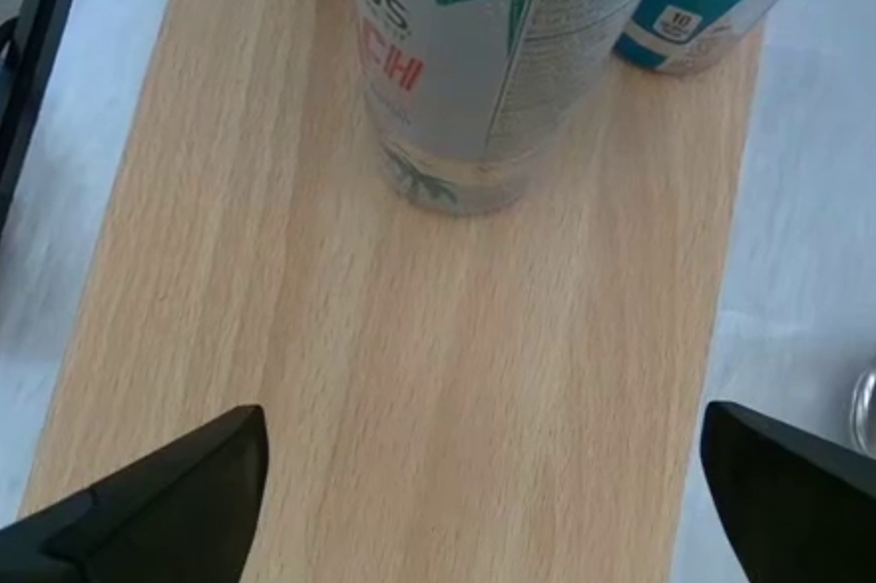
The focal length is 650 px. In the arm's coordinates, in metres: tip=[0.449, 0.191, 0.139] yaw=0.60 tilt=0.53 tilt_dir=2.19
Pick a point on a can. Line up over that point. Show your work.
Can: at (693, 12)
Where the gripper would land: (464, 451)
Gap right in the image ~ 0.062 m
Gap up in the image ~ 0.117 m
Image right, in the arm's axes = (cos(yaw), sin(yaw)) = (cos(0.60), sin(0.60)) = (0.825, 0.565)
Image up, in the arm's axes = (-sin(yaw), cos(yaw)) = (-0.565, 0.825)
Move = gap right * image right + gap up * image up = 0.062 * (0.825, 0.565) + 0.117 * (-0.565, 0.825) = (-0.015, 0.132) m
New position = tip + move = (0.449, 0.191) + (-0.015, 0.132) = (0.434, 0.323) m
Distance to move = sqrt((-0.015)**2 + 0.132**2) = 0.133 m
Already lined up (within 0.02 m)? 0.133 >= 0.02, so no
